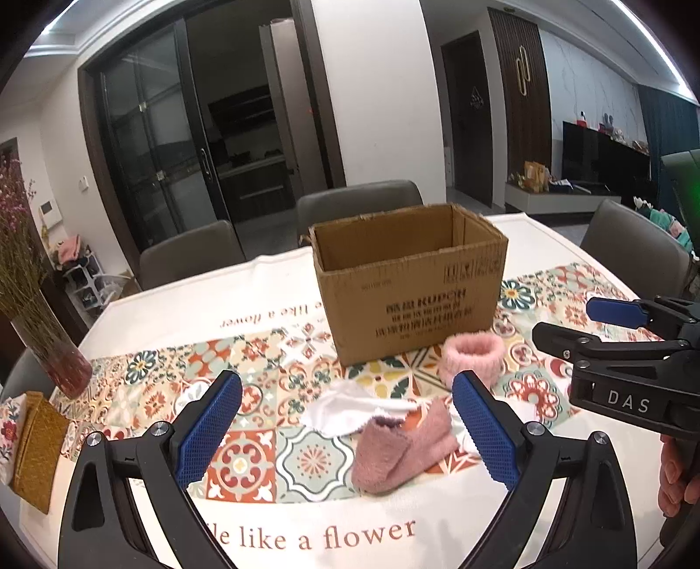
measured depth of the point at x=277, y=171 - 299.4 centimetres
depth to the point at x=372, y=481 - 20.8 centimetres
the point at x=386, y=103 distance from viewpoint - 113.0 centimetres
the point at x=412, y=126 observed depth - 121.4 centimetres
